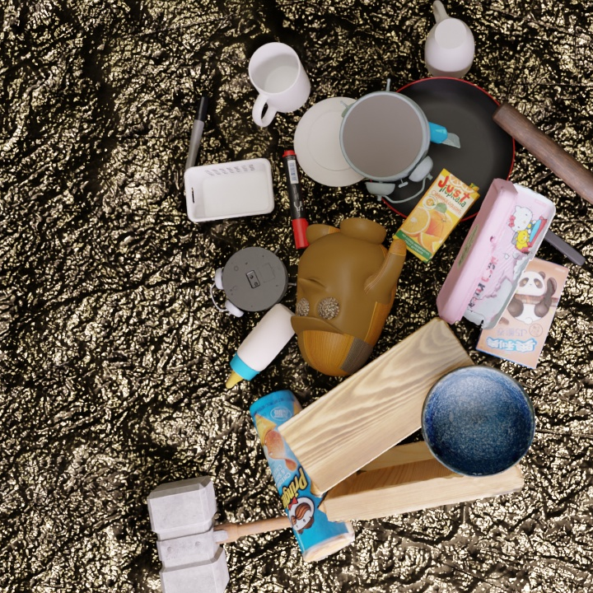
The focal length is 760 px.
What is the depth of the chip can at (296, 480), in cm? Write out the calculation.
Opposite edges: (269, 393), (331, 553)
Real size across the view ≈ 24.0 cm
Size in pixels = √((331 − 269)² + (553 − 393)²) = 172 px
Distance from the camera = focal length × real size / size in pixels = 760 × 24.0 / 172 = 106.0 cm
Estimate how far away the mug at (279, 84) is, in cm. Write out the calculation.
Opposite edges: (267, 43), (267, 126)
Real size across the view ≈ 12.1 cm
Size in pixels = 126 − 43 = 83 px
Distance from the camera = focal length × real size / size in pixels = 760 × 12.1 / 83 = 110.8 cm
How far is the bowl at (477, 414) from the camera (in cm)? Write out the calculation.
Opposite edges: (421, 421), (535, 421)
Real size across the view ≈ 11.9 cm
Size in pixels = 535 − 421 = 114 px
Distance from the camera = focal length × real size / size in pixels = 760 × 11.9 / 114 = 79.3 cm
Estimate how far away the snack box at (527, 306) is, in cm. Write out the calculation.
Opposite edges: (541, 259), (505, 359)
Real size across the view ≈ 15.1 cm
Size in pixels = √((541 − 505)² + (359 − 259)²) = 106 px
Distance from the camera = focal length × real size / size in pixels = 760 × 15.1 / 106 = 108.3 cm
